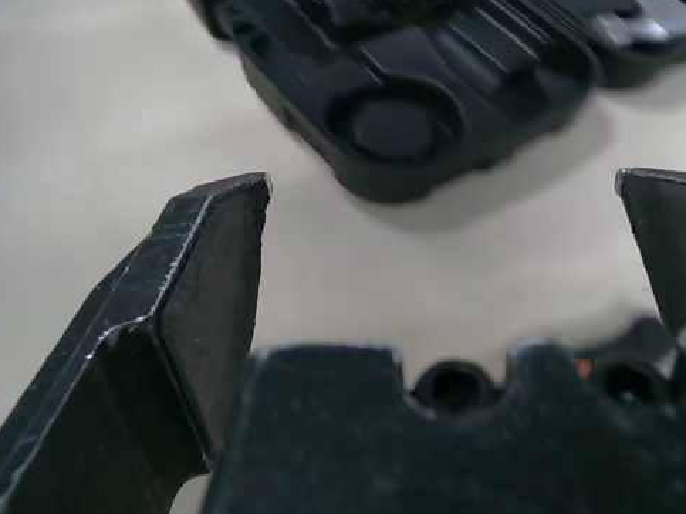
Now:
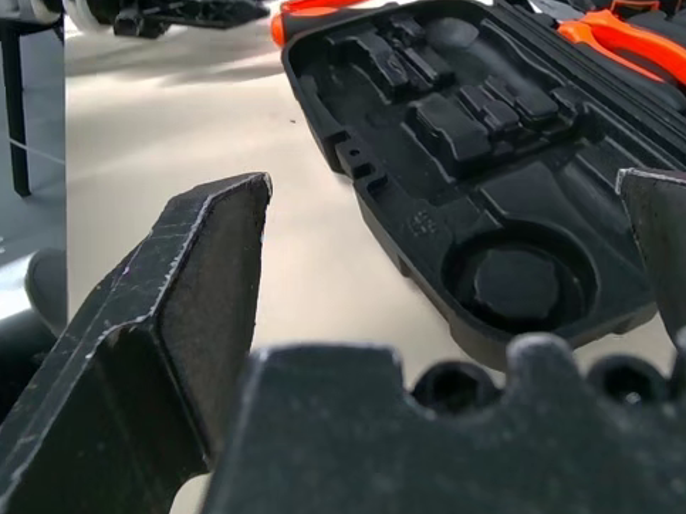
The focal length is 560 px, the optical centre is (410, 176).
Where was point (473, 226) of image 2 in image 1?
[355, 82]
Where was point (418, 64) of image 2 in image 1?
out of view
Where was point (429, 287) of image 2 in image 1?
[313, 132]
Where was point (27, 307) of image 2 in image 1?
out of view
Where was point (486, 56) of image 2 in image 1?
out of view
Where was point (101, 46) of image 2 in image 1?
out of view
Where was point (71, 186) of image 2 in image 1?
out of view
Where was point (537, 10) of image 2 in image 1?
out of view
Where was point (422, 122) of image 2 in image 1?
out of view
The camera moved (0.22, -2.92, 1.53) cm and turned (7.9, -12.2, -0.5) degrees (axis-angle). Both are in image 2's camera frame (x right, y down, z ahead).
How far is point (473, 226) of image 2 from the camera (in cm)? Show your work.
Match in image 1: (355, 82)
Lens distortion: small
Without the rotation = (355, 82) rotated by (-7.9, 12.2, 0.5) degrees = (475, 160)
Shift in y = 160 - 226 = -66 px
Pixels from centre = 160 - 176 = -16 px
Depth = (focal length × move down - pixels from centre × move ahead) / shift = (560 × (-2.92) - (-16) × 1.53) / (-66) = (-1635.2 - (-24.48)) / (-66) = -1610.72 / (-66) = 24.4 cm
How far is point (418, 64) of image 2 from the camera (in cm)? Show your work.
Match in image 1: out of view, so can't triangulate
Depth ≈ 33.5 cm
